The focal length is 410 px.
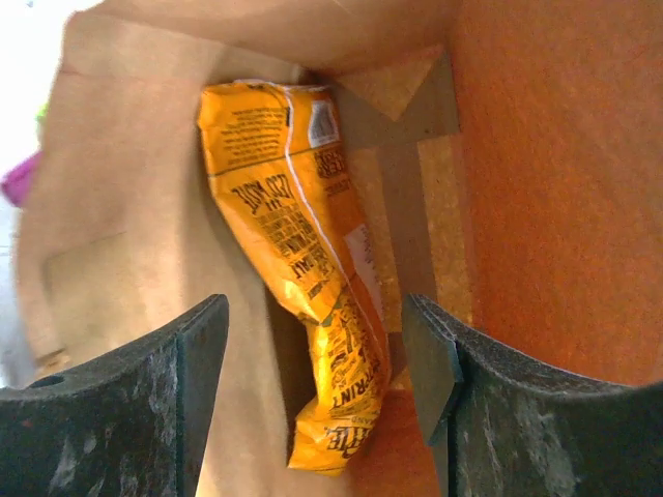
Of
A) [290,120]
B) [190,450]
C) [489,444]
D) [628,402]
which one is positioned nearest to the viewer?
[628,402]

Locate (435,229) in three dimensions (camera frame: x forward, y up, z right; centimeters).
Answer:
(34.4, 1.8, 8.6)

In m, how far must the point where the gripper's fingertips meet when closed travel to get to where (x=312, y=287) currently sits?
0.092

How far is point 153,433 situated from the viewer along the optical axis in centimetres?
8.5

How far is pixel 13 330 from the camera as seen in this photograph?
0.581ft

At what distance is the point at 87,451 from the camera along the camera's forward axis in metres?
0.062

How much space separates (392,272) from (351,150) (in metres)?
0.110

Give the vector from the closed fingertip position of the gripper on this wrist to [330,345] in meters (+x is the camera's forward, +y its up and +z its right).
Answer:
(0.090, -0.037, 0.005)

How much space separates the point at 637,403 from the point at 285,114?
25.4 centimetres

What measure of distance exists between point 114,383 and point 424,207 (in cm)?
29.8

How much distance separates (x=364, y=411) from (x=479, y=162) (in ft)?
0.631

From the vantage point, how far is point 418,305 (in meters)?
0.126

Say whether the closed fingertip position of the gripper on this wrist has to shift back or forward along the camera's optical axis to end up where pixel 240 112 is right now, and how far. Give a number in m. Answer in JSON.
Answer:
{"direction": "forward", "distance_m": 0.078}

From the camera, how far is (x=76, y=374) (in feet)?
0.254

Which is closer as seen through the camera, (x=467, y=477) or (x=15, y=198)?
(x=467, y=477)

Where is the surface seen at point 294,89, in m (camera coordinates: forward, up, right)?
(0.279, 0.111, -0.027)

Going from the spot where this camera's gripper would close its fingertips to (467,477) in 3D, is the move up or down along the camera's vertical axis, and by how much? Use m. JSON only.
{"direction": "down", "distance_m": 0.029}

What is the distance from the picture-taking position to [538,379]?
6.9 cm

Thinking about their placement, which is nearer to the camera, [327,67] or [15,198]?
[15,198]

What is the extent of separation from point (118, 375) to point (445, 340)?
0.230ft

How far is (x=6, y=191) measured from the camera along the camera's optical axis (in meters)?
0.175

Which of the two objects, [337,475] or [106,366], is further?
[337,475]

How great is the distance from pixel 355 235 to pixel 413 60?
140 mm

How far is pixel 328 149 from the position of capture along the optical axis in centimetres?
31.9

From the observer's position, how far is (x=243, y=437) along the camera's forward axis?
9.21 inches

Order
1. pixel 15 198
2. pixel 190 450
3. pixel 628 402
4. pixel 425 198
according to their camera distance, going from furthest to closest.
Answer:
1. pixel 425 198
2. pixel 15 198
3. pixel 190 450
4. pixel 628 402

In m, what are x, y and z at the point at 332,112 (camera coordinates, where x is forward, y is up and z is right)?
(0.324, 0.110, -0.001)
